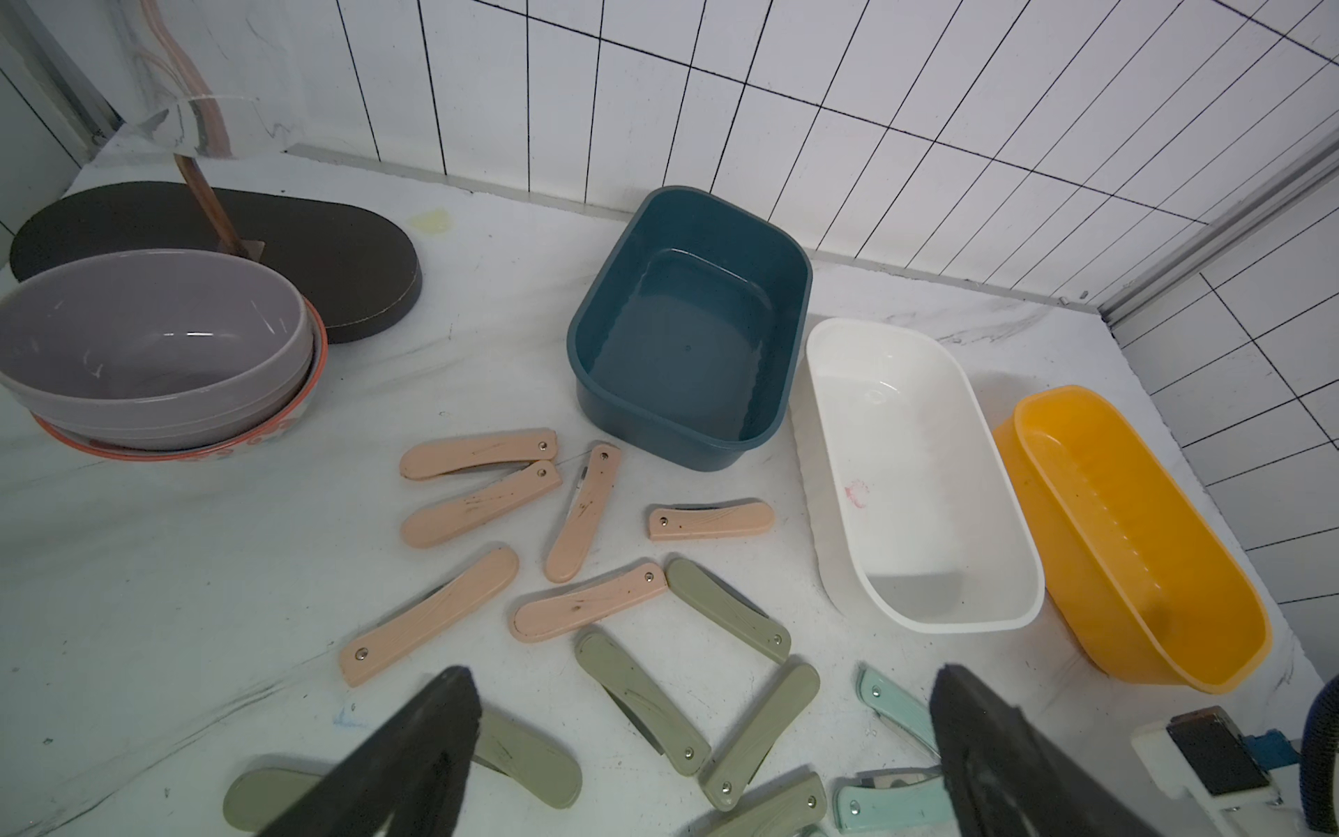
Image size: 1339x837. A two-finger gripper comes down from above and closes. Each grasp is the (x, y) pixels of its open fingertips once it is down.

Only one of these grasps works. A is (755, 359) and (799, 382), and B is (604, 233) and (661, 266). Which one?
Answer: B

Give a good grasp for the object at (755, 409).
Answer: [[584, 262], [647, 292]]

